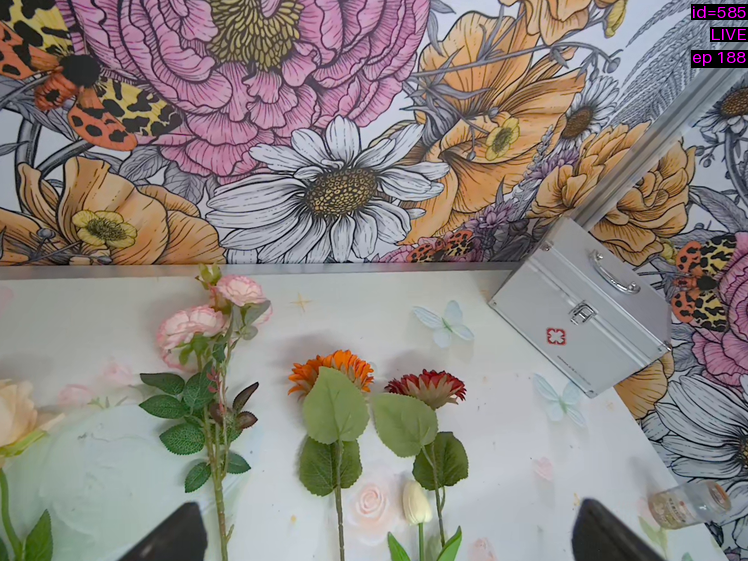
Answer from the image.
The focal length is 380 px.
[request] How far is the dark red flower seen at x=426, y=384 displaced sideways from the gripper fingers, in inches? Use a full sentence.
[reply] Relative to the jaws, the side-to-side position of the dark red flower seen at x=426, y=384 is 1.6 in to the right.
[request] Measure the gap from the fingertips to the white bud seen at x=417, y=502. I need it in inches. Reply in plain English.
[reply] Distance from the fingertips to the white bud seen at x=417, y=502: 14.1 in.
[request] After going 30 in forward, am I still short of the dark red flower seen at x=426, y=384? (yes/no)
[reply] No
